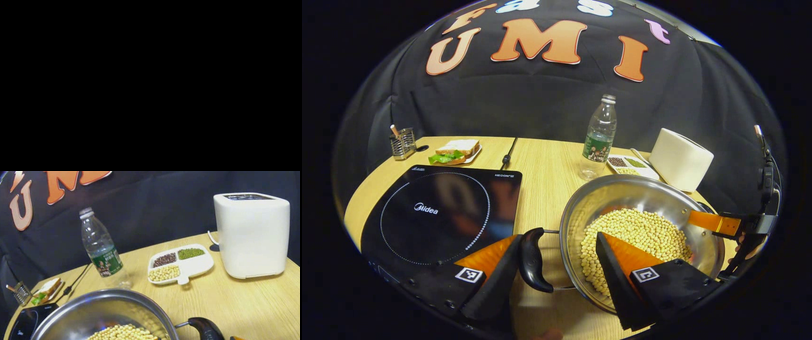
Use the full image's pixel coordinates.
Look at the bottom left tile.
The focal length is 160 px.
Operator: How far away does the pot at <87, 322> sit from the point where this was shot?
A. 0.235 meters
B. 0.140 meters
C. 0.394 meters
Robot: A. 0.235 meters
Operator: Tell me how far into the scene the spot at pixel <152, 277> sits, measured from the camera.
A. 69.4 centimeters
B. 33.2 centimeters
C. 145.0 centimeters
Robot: B. 33.2 centimeters
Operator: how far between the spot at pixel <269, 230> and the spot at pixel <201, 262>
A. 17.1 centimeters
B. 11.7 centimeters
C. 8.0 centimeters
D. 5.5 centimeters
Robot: A. 17.1 centimeters
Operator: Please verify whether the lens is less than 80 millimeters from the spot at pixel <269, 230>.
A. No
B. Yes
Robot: A. No
